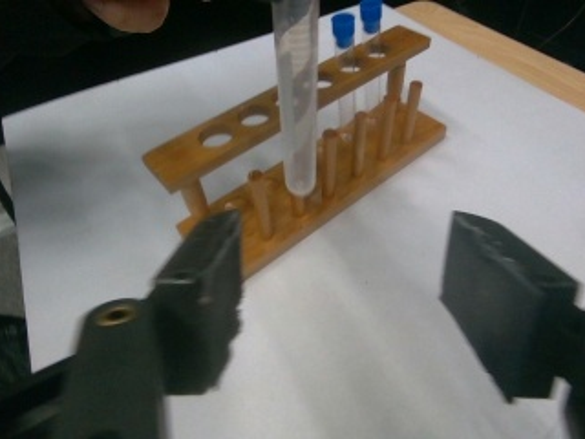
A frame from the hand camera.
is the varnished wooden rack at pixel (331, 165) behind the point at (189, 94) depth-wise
No

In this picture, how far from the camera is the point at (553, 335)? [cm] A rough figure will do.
The z-distance from the camera to the point at (553, 335) is 7 centimetres.

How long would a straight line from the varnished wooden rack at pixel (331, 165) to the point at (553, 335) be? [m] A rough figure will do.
The segment joining the varnished wooden rack at pixel (331, 165) and the point at (553, 335) has a length of 0.22 metres.

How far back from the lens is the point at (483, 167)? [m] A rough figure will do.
The point at (483, 167) has a depth from the camera of 0.33 metres.

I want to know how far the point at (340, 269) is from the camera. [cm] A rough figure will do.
From the lens, the point at (340, 269) is about 28 centimetres away.

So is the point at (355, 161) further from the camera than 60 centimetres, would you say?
No

